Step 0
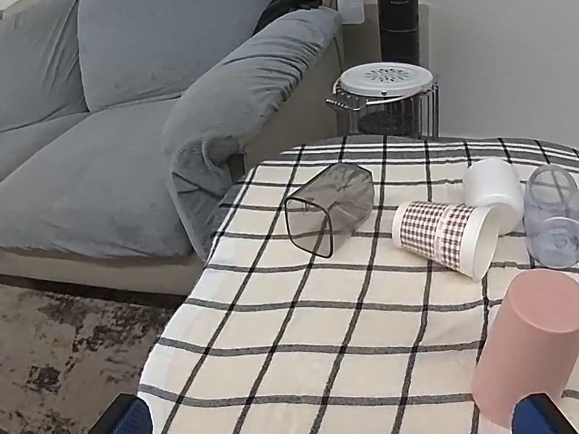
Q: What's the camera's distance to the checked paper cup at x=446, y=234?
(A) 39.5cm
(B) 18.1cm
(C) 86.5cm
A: (A) 39.5cm
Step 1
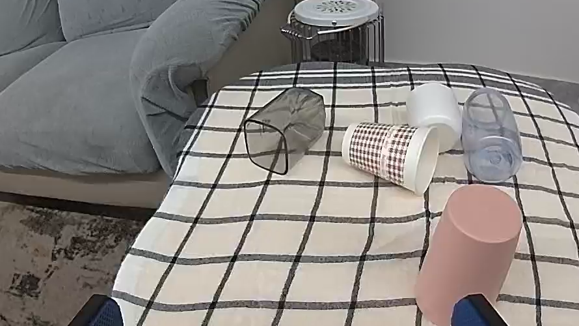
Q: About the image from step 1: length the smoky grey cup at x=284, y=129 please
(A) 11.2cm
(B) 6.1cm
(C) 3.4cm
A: (A) 11.2cm
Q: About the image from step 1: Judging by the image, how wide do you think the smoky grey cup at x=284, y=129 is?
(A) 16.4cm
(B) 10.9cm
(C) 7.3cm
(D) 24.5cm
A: (C) 7.3cm
